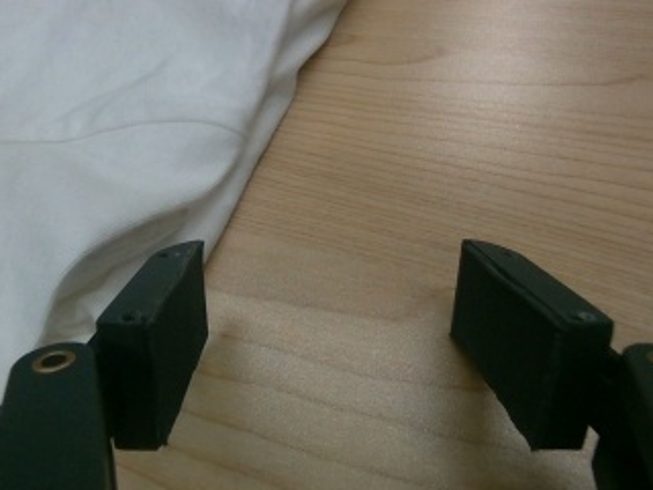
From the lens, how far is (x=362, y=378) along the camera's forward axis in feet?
0.334

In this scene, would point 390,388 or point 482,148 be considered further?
point 482,148

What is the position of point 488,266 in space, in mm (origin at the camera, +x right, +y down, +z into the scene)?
(29, 4, 83)

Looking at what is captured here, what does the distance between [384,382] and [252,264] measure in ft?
0.148

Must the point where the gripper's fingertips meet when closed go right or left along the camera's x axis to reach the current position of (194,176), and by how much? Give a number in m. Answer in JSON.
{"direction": "left", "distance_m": 0.038}

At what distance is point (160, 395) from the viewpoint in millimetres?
61

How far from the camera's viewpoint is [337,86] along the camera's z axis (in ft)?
0.504

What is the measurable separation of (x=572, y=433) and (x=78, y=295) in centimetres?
9.2

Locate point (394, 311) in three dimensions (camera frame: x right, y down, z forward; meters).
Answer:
(0.016, 0.016, 0.110)

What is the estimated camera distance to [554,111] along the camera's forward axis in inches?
5.70

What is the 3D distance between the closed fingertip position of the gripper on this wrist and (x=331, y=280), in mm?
3

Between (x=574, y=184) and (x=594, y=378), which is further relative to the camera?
(x=574, y=184)

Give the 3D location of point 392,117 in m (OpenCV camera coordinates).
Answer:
(0.021, -0.041, 0.145)

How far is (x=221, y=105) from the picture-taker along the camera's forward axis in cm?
13.3

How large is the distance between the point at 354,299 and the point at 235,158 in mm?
55

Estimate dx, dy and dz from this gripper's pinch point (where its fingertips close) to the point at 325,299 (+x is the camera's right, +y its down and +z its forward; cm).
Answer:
(-0.1, 0.7, -0.1)

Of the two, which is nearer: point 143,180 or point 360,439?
point 360,439

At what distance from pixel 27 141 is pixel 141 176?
48mm

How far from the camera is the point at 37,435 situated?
0.045 metres

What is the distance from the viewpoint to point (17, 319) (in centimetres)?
8.1

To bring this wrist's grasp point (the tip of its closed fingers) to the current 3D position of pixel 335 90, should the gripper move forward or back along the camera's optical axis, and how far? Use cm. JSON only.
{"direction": "forward", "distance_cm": 4.0}

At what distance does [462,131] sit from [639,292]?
0.064m

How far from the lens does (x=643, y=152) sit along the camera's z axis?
0.135m

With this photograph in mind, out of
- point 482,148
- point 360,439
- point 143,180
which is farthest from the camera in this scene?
point 482,148

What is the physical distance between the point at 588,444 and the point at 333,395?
5.1 cm

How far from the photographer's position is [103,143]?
0.391ft

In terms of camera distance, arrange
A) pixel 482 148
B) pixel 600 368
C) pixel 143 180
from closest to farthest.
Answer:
pixel 600 368 → pixel 143 180 → pixel 482 148
